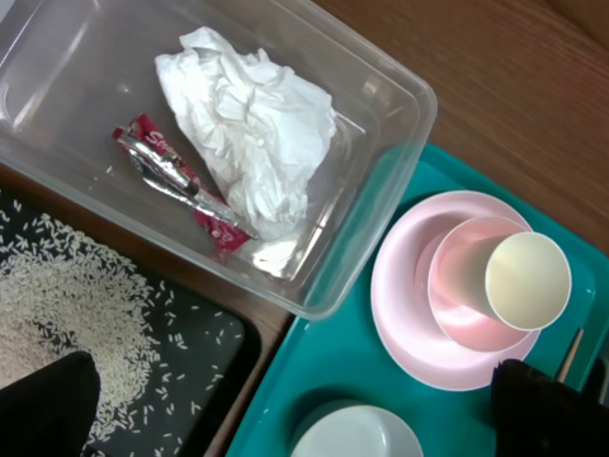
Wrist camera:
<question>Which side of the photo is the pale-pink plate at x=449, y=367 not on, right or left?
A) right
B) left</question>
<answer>B</answer>
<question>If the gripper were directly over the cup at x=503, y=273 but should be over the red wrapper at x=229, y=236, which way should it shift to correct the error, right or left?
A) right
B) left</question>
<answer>B</answer>
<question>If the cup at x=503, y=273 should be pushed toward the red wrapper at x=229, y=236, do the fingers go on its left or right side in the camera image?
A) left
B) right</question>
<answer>B</answer>
